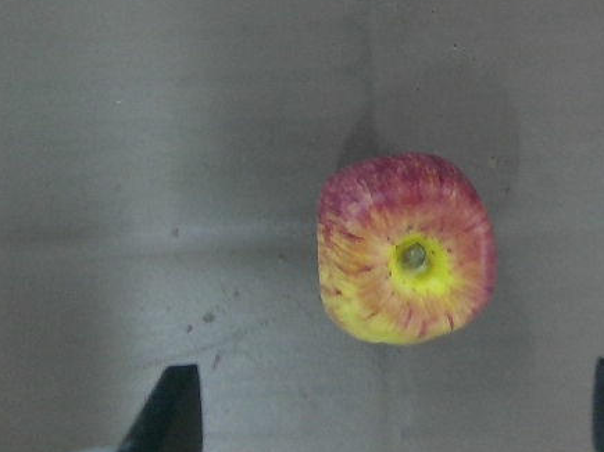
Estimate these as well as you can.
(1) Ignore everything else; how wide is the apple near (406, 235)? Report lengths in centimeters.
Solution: 6.1cm
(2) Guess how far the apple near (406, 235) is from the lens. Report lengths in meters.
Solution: 0.219m
